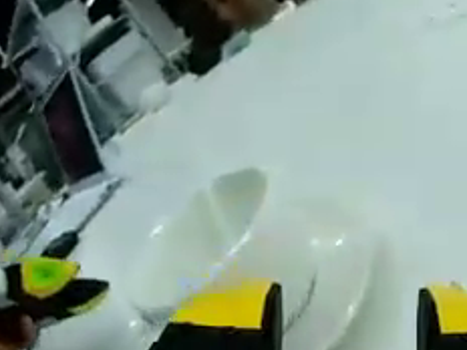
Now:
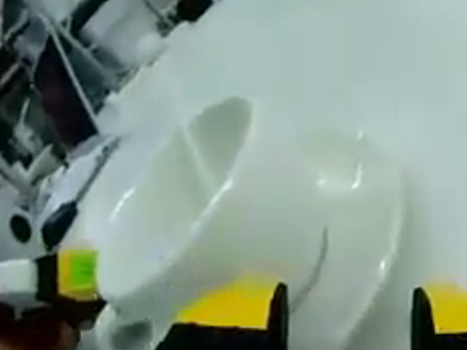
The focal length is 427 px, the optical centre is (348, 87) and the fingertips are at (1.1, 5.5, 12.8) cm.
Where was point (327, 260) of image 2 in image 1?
[314, 295]
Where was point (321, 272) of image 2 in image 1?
[309, 302]
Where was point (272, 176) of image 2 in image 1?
[274, 231]
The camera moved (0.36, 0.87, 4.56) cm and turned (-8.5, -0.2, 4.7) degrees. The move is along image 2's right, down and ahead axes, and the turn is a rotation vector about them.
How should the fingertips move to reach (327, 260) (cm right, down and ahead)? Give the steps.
In image 1: (314, 295)
Lens distortion: too large to triangulate
Estimated depth ~ 13.9 cm
Right of the camera ~ -0.7 cm
Down from the camera ~ 6.0 cm
Offset = (right, down, depth) - fingertips = (-0.7, 6.0, 13.9) - (1.1, 5.5, 12.8) = (-1.8, 0.5, 1.1) cm
Between the fingers? maybe
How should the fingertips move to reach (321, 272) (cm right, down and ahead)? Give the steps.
In image 1: (309, 302)
Lens distortion: too large to triangulate
Estimated depth ~ 13.6 cm
Right of the camera ~ -0.9 cm
Down from the camera ~ 6.3 cm
Offset = (right, down, depth) - fingertips = (-0.9, 6.3, 13.6) - (1.1, 5.5, 12.8) = (-2.0, 0.8, 0.8) cm
Between the fingers? maybe
